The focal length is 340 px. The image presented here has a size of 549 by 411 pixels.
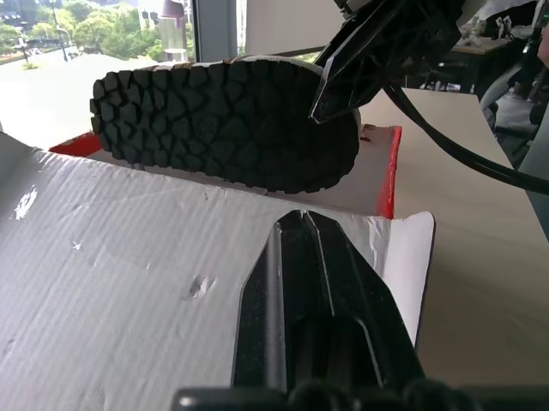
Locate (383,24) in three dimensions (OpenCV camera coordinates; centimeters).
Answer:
(4.9, -8.0, 14.5)

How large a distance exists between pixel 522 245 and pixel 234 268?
0.822 ft

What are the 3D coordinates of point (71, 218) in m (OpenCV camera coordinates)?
(-0.091, 0.005, 0.151)

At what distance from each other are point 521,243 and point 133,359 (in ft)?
0.950

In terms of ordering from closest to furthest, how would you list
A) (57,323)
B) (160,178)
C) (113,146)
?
1. (57,323)
2. (160,178)
3. (113,146)

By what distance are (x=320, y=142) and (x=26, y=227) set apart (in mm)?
146

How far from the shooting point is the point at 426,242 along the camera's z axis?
120mm

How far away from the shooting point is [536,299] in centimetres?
21.4

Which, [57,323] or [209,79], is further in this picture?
[209,79]

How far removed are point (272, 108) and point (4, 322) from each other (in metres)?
0.145

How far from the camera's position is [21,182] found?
0.168 m

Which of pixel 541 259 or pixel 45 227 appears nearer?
pixel 45 227

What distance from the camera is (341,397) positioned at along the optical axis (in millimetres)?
50

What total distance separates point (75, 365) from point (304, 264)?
0.100 metres

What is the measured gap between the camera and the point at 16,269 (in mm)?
138

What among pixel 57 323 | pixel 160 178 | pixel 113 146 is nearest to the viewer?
pixel 57 323

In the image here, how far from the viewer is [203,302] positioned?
12.6cm

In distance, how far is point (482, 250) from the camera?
0.836 feet

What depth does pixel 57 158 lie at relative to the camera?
17.3 centimetres

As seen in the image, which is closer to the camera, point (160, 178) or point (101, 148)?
point (160, 178)

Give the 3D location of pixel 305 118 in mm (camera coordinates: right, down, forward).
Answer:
(17, -45, 171)

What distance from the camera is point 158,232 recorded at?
0.144 meters

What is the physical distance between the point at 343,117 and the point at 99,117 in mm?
142
